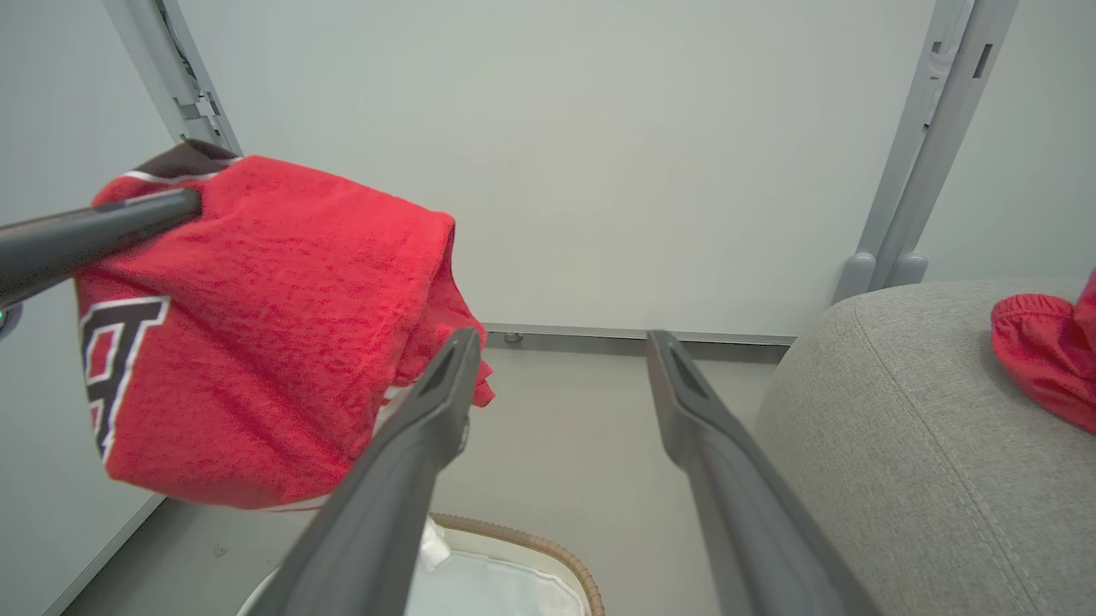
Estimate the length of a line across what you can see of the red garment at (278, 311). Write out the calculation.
True size ≈ 14.0 cm
Opposite edges: (232, 505), (312, 169)
Size in pixels = √((312 - 232)² + (505 - 169)²) = 345 px
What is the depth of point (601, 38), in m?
0.491
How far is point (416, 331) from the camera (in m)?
0.185
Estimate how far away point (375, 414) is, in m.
0.172
